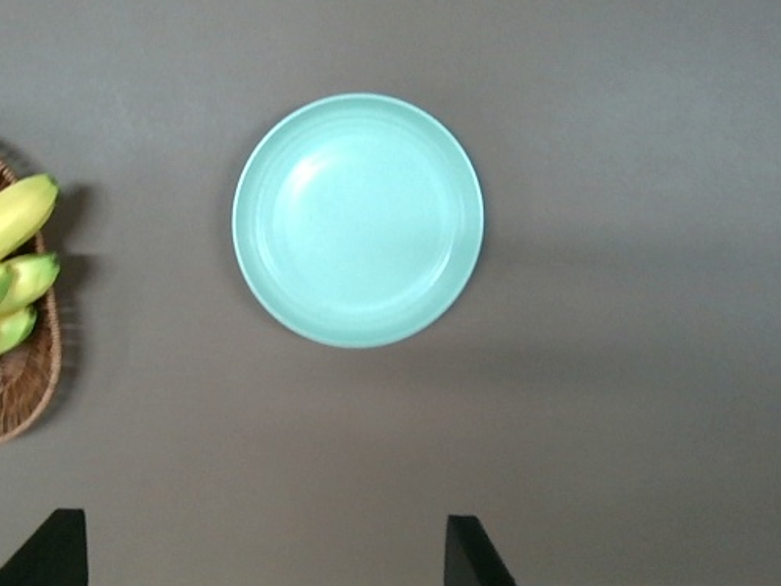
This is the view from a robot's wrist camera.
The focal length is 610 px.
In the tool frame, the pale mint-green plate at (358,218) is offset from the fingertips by 53 mm right, 115 mm up and 352 mm forward.
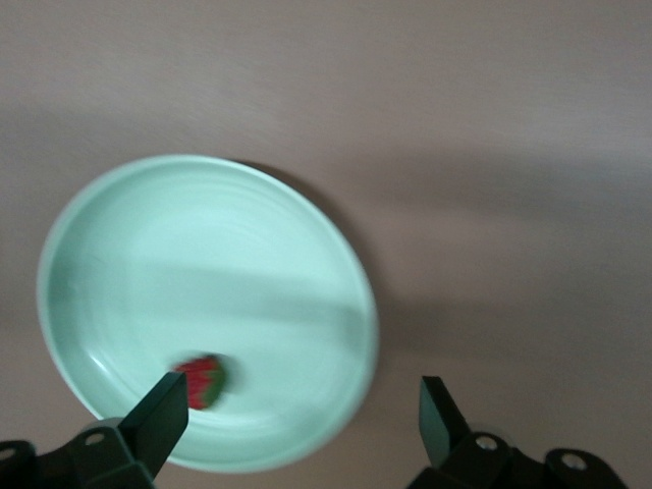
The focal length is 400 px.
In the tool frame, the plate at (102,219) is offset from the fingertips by 125 mm left, 73 mm up and 76 mm forward.
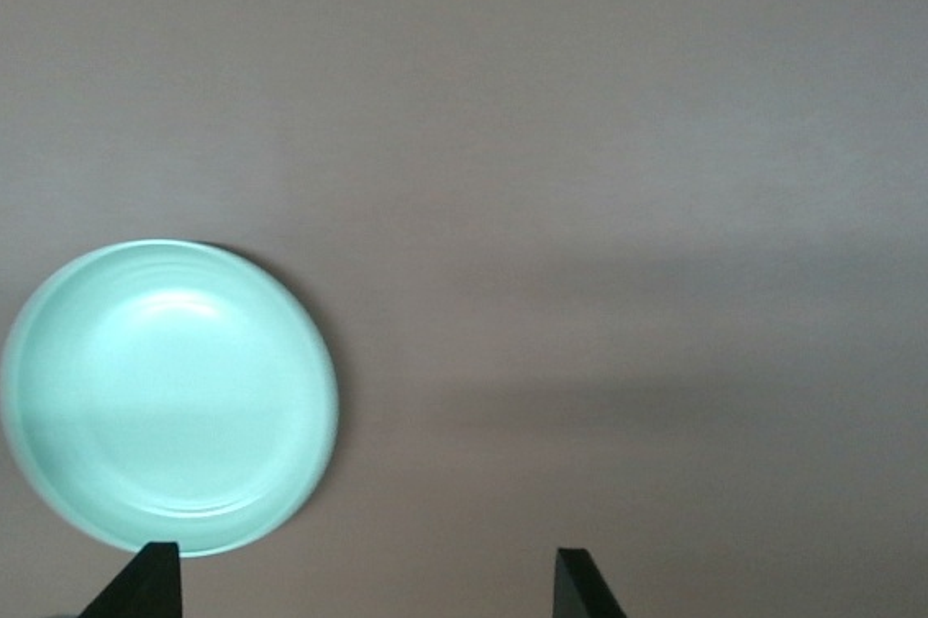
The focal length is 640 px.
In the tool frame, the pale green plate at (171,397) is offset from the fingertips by 142 mm left, 6 mm up and 243 mm forward.
